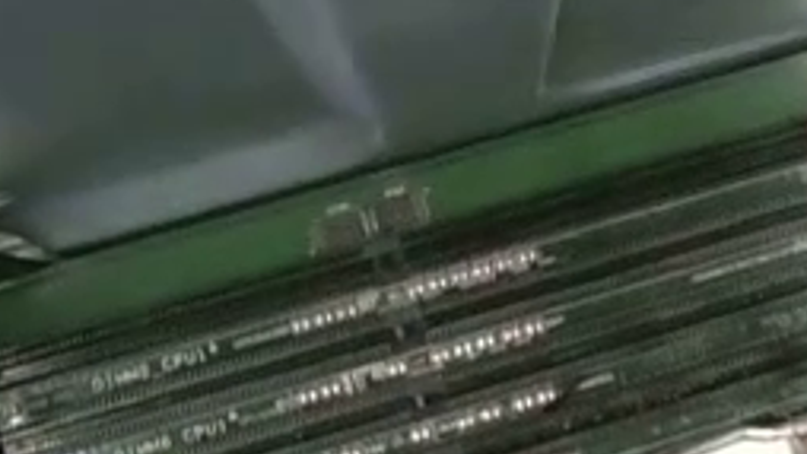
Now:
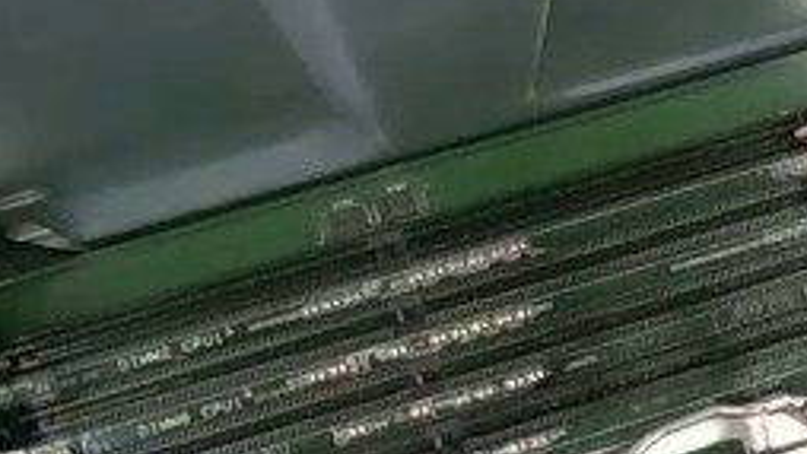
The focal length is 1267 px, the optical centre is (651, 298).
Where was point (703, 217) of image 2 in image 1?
[727, 223]
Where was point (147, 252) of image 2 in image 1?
[124, 262]
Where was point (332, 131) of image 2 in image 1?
[324, 130]
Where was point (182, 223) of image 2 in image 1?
[162, 231]
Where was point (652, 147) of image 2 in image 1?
[672, 148]
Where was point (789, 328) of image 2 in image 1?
out of view
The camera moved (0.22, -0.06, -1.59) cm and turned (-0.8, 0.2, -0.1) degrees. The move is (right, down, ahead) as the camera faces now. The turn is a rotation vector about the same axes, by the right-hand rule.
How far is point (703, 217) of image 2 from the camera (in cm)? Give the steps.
Match in image 1: (727, 223)
Lens distortion: small
Corrected for the turn = (727, 223) rotated by (0.8, -0.2, 0.1) degrees = (723, 205)
Parallax in x = 723 − 703 = 20 px
Pixels from centre = 723 − 651 = 72 px
Depth = (focal length × move right − pixels from centre × move ahead) ÷ parallax = (1267 × 0.22 − 72 × (-1.59)) ÷ 20 = (278.74 − (-114.48)) ÷ 20 = 393.22 ÷ 20 = 19.7 cm
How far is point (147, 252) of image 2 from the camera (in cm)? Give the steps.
Match in image 1: (124, 262)
Lens distortion: small
Corrected for the turn = (124, 262) rotated by (0.8, -0.2, 0.1) degrees = (119, 243)
Parallax in x = 119 − 147 = -28 px
Pixels from centre = 119 − 651 = -532 px
Depth = (focal length × move right − pixels from centre × move ahead) ÷ parallax = (1267 × 0.22 − (-532) × (-1.59)) ÷ (-28) = (278.74 − 845.88) ÷ (-28) = -567.14 ÷ (-28) = 20.3 cm
